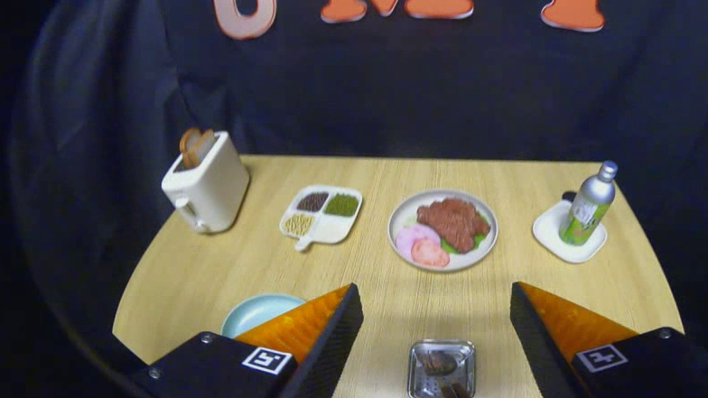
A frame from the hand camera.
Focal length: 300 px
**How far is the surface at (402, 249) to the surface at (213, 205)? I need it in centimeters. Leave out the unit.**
39.8

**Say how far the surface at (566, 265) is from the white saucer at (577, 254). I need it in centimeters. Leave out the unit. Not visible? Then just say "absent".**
3.2

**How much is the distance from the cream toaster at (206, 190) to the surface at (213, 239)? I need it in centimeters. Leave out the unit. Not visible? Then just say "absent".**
13.9

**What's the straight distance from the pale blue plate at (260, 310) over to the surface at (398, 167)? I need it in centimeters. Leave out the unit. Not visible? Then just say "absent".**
47.9

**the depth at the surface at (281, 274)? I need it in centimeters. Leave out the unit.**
52.2

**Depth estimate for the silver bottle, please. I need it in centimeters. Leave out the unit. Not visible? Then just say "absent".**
32.9

